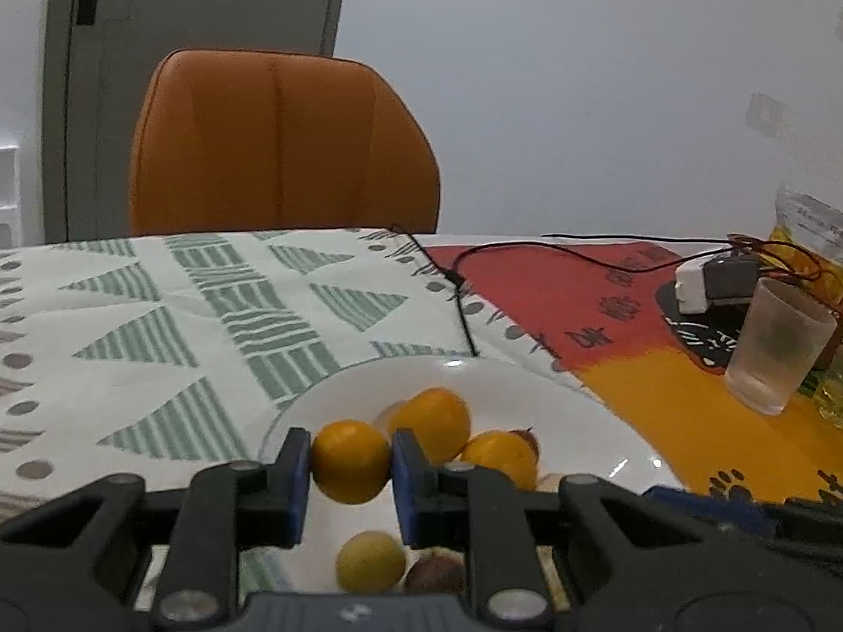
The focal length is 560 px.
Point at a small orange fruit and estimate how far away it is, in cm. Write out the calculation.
Position in the image: (349, 456)
Endpoints: (350, 420), (350, 504)
Span in pixels = 504 − 420 = 84 px
True span ≈ 2.1 cm
Depth = focal length × true span ÷ span in pixels = 560 × 2.1 ÷ 84 = 14.0 cm
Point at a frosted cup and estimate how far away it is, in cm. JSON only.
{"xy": [788, 327], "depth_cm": 35.8}
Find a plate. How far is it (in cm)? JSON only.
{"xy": [578, 436], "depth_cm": 28.6}
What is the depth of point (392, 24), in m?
1.389
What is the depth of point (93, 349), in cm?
32.0
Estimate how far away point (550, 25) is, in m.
0.942
